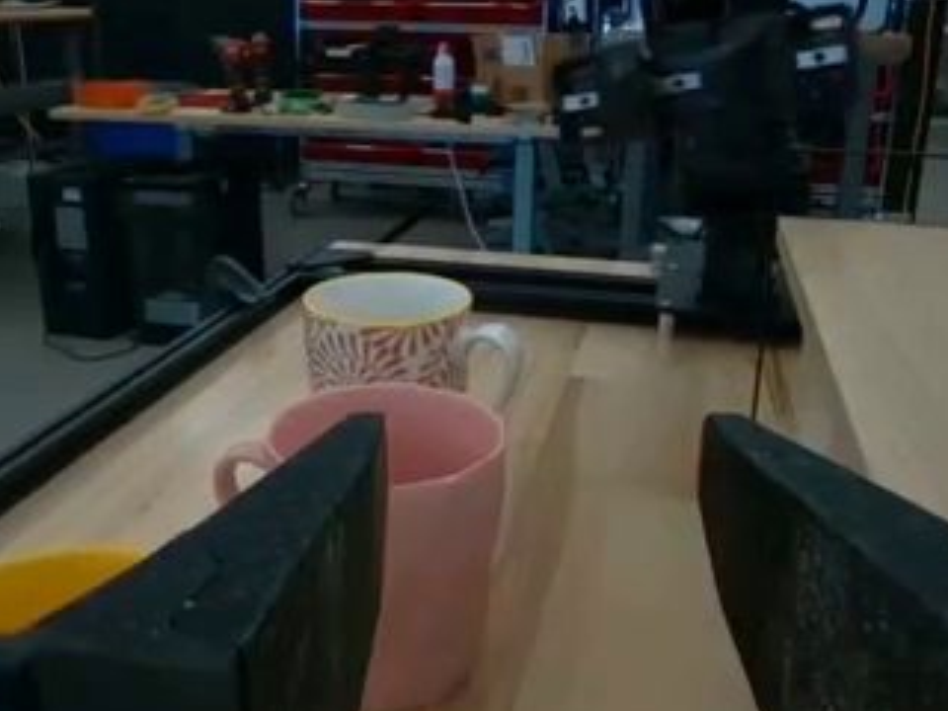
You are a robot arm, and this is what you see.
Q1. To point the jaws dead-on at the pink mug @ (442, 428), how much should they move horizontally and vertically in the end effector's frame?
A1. left 23mm, down 127mm

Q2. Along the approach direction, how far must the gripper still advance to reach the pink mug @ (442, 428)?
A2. around 252mm

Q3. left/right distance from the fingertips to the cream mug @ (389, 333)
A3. left 49mm

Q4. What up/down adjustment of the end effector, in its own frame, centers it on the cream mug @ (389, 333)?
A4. down 112mm

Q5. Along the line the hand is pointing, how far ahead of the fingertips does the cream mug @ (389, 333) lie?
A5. around 317mm

